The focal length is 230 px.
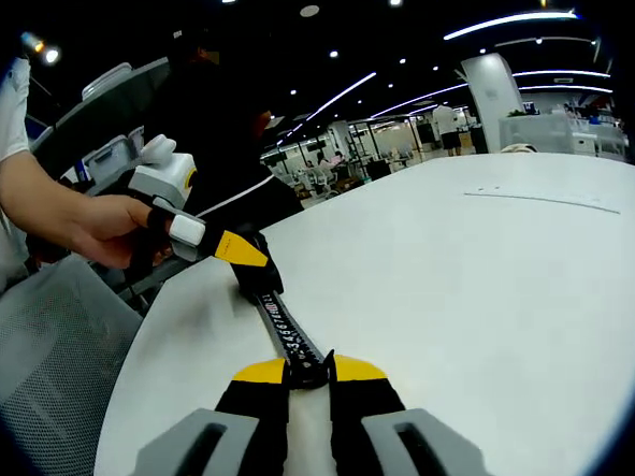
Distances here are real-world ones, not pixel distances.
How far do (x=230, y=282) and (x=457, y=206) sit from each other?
1.189 ft

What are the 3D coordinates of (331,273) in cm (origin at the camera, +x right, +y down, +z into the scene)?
(1.5, 3.8, 24.5)

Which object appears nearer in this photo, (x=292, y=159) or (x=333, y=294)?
(x=333, y=294)

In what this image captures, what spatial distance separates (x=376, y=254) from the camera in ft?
0.822

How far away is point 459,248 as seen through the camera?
0.193m

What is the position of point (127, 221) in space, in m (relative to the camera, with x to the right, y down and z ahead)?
(-0.190, -0.020, 0.169)

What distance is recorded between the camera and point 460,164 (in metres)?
0.609

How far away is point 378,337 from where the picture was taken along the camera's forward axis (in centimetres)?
13.4

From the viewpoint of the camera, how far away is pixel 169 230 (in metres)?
0.180

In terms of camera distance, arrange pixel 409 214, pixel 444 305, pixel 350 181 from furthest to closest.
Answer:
pixel 350 181, pixel 409 214, pixel 444 305

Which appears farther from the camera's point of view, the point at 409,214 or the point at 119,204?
the point at 409,214

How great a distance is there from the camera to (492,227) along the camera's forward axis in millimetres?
202

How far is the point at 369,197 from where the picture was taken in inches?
22.04

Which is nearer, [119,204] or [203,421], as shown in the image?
[203,421]

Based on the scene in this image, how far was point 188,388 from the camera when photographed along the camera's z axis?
0.130 m

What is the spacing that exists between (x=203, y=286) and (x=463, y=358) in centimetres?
38.0

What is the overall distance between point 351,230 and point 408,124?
5556 millimetres

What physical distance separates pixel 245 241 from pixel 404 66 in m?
5.351

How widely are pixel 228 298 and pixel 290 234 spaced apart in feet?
0.728

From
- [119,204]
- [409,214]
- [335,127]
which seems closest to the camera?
[119,204]

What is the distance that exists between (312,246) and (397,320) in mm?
224

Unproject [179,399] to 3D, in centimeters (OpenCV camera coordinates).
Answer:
(-10.6, 12.3, 11.8)

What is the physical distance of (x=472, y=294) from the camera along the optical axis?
13.2 cm
